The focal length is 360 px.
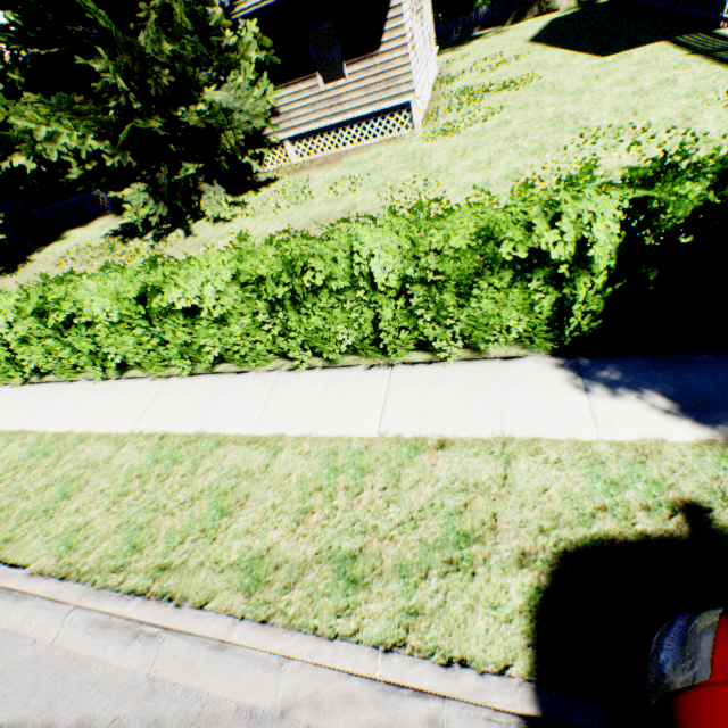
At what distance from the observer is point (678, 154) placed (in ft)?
11.5

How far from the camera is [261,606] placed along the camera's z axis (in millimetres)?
3312

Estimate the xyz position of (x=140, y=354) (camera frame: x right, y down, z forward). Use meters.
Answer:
(-3.73, -0.16, 6.08)

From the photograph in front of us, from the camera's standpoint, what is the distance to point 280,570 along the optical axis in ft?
11.5

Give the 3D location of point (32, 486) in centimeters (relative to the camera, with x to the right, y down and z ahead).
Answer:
(-487, 180, 534)

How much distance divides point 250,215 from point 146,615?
10.9 metres

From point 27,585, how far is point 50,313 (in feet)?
12.6

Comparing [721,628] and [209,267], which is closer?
[721,628]

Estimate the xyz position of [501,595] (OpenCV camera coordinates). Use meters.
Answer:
(1.08, 1.83, 2.87)

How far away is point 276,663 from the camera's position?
10.1ft

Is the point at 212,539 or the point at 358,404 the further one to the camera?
the point at 358,404

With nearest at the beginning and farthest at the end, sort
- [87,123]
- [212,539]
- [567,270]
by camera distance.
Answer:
[567,270], [212,539], [87,123]

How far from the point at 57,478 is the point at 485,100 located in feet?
53.8

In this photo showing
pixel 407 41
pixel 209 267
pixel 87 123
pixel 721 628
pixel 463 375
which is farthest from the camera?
pixel 407 41

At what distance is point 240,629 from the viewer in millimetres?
3229

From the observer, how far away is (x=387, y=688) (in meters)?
2.77

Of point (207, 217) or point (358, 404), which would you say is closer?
point (358, 404)

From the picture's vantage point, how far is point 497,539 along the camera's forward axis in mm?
3152

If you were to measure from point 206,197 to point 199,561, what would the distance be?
11.3 meters

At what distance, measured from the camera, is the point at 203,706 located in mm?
3012

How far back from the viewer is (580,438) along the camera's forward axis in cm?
357

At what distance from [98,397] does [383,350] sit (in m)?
5.28

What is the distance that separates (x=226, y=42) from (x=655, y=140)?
11.7m
